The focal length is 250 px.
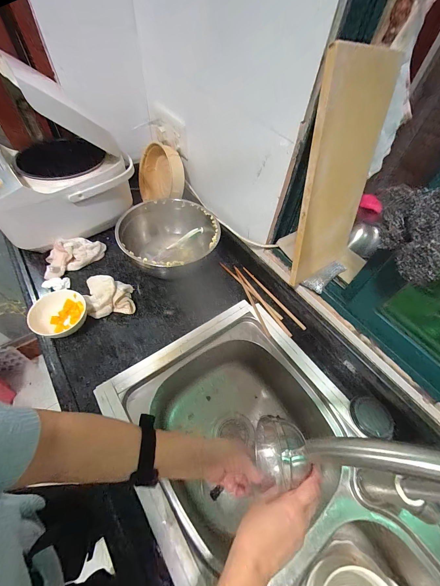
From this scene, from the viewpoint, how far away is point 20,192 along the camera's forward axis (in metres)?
0.55

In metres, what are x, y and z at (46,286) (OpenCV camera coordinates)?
(-0.430, -0.016, 0.607)

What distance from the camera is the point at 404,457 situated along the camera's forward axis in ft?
0.64

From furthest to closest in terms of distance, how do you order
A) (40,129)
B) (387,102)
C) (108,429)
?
(40,129), (387,102), (108,429)

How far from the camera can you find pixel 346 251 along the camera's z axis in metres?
0.64

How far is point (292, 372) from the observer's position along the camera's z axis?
21.83 inches

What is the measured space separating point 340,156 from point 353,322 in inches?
12.56

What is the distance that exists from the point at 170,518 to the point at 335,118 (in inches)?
26.87

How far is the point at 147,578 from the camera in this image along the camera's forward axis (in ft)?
1.17

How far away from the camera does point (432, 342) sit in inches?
17.87

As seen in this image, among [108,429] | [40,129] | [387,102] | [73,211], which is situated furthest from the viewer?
[40,129]

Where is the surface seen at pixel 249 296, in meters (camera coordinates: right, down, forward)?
(0.078, 0.010, 0.649)

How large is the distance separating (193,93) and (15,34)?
420 mm

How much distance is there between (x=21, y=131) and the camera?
70.4cm

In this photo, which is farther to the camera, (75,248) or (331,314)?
(75,248)

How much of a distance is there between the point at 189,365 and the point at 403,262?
44.7 centimetres

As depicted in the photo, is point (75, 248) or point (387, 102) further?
point (75, 248)

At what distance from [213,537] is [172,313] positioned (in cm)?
46.8

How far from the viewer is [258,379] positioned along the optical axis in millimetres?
675

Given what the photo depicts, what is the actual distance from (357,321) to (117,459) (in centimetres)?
48.3

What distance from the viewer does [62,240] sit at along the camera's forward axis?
25.71 inches

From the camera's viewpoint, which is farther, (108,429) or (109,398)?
(109,398)

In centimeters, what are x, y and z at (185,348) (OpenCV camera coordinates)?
(-7.7, 12.5, 55.1)
